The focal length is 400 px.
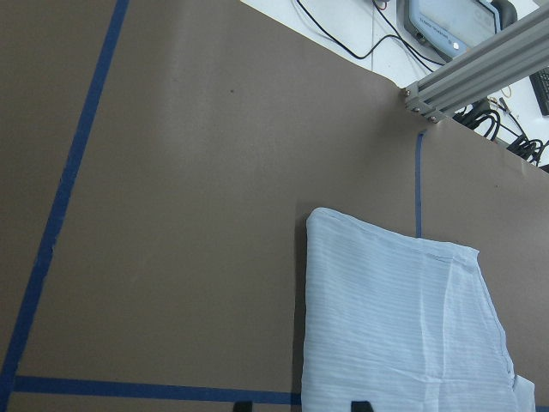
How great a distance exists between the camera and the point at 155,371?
1.010 feet

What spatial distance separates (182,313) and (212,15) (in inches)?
11.94

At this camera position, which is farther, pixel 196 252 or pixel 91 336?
pixel 196 252

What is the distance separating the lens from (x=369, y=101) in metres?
0.518

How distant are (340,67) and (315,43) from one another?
0.043 meters

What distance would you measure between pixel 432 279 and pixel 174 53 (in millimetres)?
394

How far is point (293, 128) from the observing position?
1.448ft

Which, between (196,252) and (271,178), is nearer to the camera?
(196,252)

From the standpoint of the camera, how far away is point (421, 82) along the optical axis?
1.725 feet

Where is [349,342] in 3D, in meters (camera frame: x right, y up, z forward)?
(0.077, -0.137, 0.410)

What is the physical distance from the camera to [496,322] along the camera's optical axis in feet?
1.785

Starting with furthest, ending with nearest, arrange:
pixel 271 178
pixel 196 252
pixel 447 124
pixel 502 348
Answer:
pixel 447 124 → pixel 502 348 → pixel 271 178 → pixel 196 252

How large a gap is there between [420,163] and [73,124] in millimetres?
425

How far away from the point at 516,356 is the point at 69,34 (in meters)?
0.656

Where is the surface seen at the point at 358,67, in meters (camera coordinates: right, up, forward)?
(0.110, 0.185, 0.524)

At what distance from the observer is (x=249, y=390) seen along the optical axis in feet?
1.125

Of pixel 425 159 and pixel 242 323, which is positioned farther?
pixel 425 159

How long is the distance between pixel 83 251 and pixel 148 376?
0.353 ft

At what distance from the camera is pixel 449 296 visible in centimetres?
50.7

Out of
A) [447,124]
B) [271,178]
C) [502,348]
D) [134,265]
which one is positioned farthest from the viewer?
[447,124]

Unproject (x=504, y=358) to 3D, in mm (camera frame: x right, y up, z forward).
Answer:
(309, -201, 534)

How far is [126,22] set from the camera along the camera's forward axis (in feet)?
1.202

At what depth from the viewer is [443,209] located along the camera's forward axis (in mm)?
547
